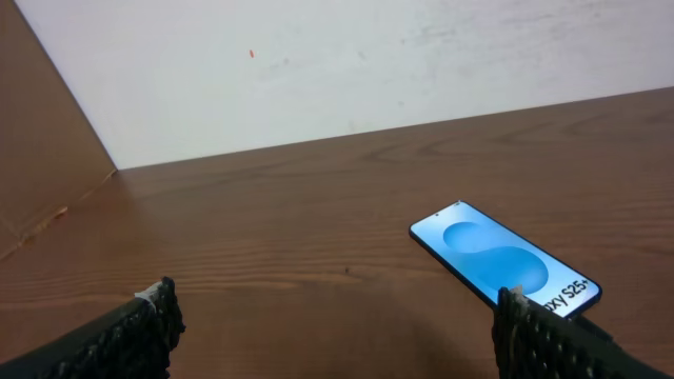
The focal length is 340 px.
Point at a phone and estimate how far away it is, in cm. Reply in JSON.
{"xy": [495, 261], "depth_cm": 29.6}
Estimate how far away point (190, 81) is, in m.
0.591
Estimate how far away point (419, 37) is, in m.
0.528
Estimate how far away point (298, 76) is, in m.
0.573
